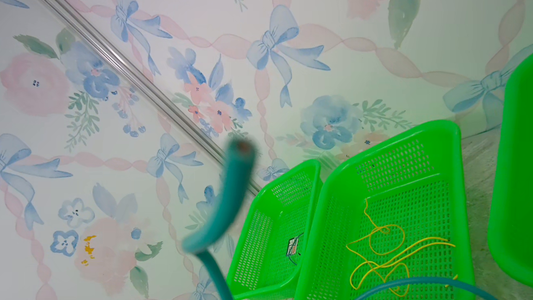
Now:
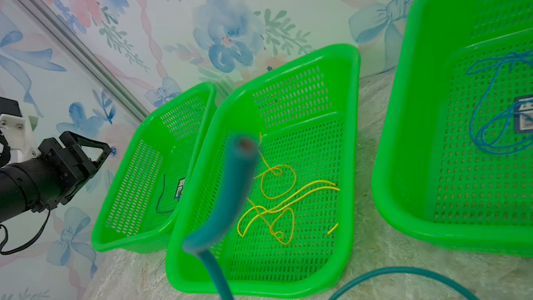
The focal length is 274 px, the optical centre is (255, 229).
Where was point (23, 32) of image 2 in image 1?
[180, 144]
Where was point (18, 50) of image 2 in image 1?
[176, 156]
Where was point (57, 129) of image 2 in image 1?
[196, 206]
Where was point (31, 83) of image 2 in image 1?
[182, 177]
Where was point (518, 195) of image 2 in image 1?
out of view
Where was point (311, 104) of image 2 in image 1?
[412, 169]
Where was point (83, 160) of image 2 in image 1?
moved
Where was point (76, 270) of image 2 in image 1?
out of view
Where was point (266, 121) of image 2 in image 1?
[368, 186]
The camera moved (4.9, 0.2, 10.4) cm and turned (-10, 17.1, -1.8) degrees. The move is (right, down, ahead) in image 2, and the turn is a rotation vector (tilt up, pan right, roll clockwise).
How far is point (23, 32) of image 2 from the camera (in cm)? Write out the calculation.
In image 1: (180, 144)
Lens distortion: small, but non-square pixels can throw off triangulation
Depth ≈ 62.1 cm
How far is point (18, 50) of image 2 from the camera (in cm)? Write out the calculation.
In image 1: (176, 156)
Lens distortion: small, but non-square pixels can throw off triangulation
Depth ≈ 61.6 cm
